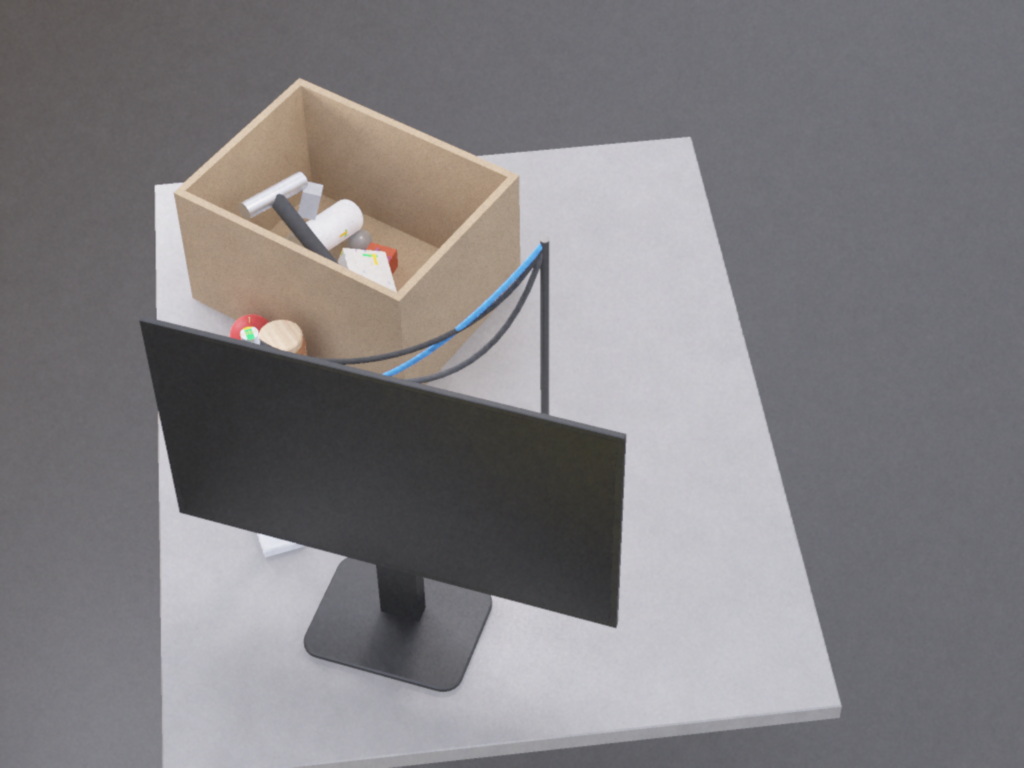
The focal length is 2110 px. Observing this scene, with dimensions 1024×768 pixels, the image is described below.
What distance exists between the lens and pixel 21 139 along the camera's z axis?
15.260ft

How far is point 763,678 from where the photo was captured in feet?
9.009

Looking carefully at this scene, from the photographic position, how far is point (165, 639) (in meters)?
2.797

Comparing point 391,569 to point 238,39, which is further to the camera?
point 238,39

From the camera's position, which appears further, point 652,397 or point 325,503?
point 652,397

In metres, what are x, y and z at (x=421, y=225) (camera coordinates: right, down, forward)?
(-0.140, -0.244, 3.260)

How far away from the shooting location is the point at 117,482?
4004 millimetres

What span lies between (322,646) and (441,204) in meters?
0.759

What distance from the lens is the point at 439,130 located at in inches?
183.27

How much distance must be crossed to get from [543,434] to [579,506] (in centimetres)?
12.3

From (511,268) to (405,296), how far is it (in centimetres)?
31.0

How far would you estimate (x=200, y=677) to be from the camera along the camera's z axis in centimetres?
275.7

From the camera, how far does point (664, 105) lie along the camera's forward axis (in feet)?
15.425

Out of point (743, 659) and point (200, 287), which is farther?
point (200, 287)

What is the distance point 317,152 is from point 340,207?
0.135m

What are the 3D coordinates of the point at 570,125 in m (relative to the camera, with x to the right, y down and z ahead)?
(0.129, -0.570, 4.661)

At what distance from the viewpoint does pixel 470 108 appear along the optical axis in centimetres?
470.2
